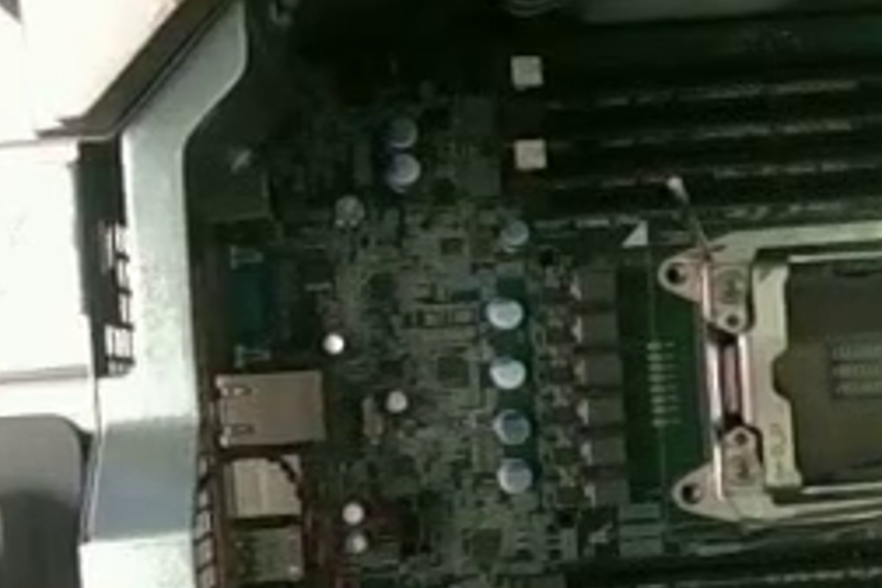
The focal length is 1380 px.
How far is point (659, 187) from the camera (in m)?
0.351
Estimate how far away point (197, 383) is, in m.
0.219
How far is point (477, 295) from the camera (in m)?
0.353
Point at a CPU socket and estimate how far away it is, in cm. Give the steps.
Pixel: (862, 344)
Edges: (855, 227), (874, 516)
Span in the image = √((874 - 855)² + (516 - 227)²) = 290 px
Actual span ≈ 7.4 cm
Distance = focal length × actual span / span in the image = 1380 × 7.4 / 290 = 35.2 cm
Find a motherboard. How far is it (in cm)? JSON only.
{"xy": [824, 460], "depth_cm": 35.2}
